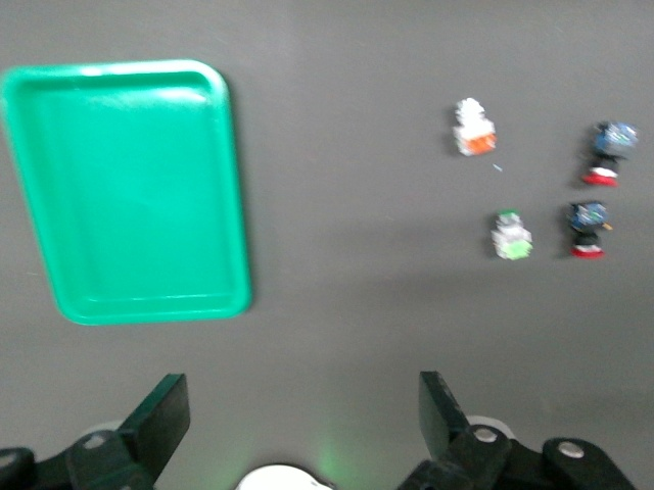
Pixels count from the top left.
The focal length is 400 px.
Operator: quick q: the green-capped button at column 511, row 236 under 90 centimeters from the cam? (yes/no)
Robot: yes
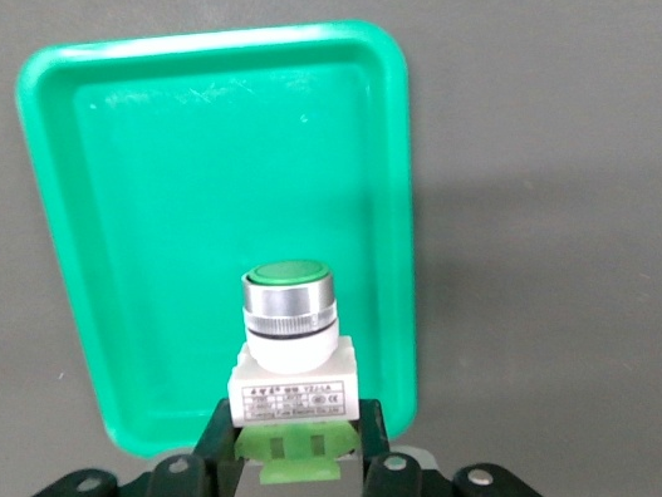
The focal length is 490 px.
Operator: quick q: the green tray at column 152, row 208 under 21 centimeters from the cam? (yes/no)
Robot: no
